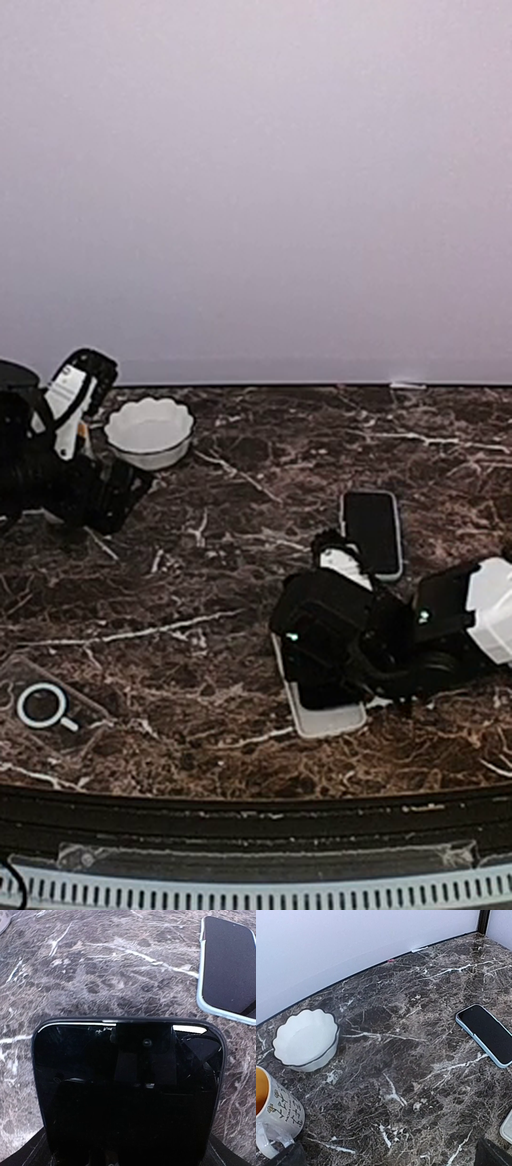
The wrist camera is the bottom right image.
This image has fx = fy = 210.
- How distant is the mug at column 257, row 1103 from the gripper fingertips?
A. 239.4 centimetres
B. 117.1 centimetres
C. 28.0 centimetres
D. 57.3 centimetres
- C
